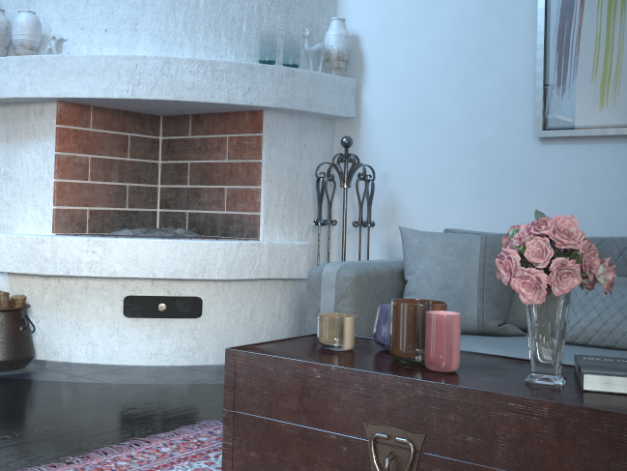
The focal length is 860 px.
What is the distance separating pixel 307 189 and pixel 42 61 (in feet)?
5.26

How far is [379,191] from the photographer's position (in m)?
4.88

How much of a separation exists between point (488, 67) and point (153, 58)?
1.74m

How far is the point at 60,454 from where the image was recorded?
2.81 m

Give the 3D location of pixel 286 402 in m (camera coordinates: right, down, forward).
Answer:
(-0.06, 0.37, 1.95)

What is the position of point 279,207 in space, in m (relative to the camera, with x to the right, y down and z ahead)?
(-0.19, -0.16, 4.74)

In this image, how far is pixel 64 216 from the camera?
4510mm

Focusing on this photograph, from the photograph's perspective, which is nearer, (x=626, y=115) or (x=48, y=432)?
(x=48, y=432)

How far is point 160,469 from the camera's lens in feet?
8.84

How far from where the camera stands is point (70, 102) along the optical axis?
4.49 metres

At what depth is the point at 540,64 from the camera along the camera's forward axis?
430 cm

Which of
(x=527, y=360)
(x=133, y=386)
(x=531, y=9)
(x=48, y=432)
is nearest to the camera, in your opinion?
(x=527, y=360)

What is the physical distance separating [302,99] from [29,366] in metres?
2.00

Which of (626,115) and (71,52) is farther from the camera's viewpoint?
(71,52)

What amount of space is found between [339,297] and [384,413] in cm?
170

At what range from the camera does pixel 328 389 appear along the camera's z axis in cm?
188

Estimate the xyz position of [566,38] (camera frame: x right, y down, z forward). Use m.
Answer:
(1.24, -0.97, 4.23)

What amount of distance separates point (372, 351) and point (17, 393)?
2160 mm

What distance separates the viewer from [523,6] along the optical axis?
173 inches

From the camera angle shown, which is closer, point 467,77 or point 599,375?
point 599,375

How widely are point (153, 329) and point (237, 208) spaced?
0.81 meters

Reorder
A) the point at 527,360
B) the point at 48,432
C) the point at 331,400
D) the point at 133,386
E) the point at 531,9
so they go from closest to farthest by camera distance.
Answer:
the point at 331,400, the point at 527,360, the point at 48,432, the point at 133,386, the point at 531,9

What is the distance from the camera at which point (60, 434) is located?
3.05m
